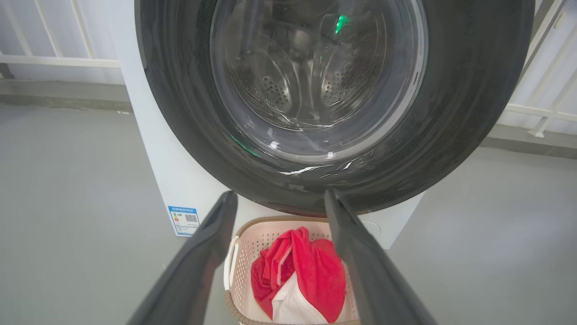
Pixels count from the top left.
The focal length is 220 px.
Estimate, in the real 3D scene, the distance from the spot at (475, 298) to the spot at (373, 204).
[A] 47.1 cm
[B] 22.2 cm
A

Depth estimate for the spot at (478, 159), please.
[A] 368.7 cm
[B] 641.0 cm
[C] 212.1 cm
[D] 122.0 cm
D

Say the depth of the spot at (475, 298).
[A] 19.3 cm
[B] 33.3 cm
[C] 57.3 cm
C

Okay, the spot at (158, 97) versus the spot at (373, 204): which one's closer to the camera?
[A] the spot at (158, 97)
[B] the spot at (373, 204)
A

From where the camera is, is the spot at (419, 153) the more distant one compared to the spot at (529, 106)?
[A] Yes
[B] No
B

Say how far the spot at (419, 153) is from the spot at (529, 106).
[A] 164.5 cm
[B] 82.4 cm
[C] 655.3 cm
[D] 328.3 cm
A

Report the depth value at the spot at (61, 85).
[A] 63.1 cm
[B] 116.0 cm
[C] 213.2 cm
B

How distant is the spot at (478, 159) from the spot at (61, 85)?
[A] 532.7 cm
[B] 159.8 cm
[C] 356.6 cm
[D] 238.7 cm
D

